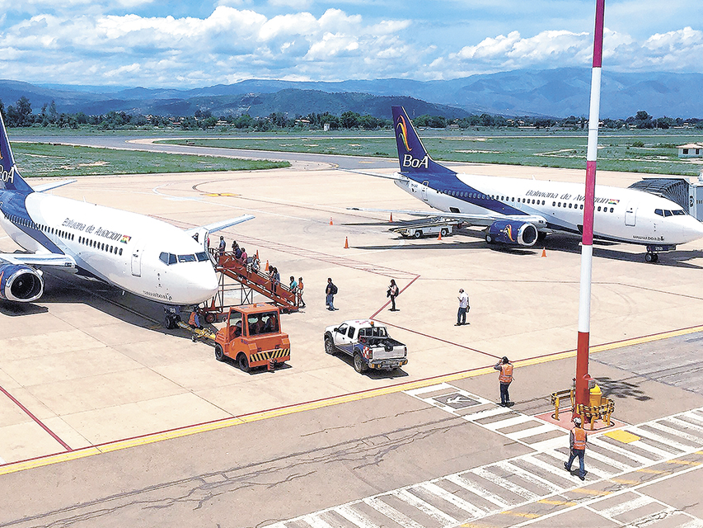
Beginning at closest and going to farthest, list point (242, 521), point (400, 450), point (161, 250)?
1. point (242, 521)
2. point (400, 450)
3. point (161, 250)

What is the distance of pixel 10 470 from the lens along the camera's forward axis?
2004 centimetres

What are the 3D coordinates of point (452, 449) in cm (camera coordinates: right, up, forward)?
(266, -493, 2230)

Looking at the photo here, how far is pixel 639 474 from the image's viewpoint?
2111 centimetres

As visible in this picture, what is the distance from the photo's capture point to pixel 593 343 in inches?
1306

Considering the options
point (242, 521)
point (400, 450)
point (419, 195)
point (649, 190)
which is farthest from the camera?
point (419, 195)

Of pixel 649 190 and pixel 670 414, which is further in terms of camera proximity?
pixel 649 190

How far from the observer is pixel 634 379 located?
28762 mm

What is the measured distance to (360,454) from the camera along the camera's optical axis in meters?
21.7

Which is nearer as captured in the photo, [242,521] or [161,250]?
[242,521]

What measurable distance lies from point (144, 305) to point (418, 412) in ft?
57.5

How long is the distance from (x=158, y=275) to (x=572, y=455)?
58.4 ft

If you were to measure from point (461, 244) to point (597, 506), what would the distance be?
127 feet

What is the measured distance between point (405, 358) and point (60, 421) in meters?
11.5

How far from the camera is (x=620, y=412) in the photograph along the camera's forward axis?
25.7 m

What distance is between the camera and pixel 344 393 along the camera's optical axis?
26.6 m

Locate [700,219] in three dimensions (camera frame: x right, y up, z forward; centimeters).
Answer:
(2091, 271, 5166)

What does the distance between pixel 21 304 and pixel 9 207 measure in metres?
9.66

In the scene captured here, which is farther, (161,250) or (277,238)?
(277,238)

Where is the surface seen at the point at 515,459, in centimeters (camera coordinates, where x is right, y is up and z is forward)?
(423, -506, 2186)

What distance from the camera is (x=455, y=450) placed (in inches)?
874

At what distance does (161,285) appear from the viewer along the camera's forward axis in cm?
3225

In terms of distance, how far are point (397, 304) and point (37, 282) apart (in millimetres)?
16396
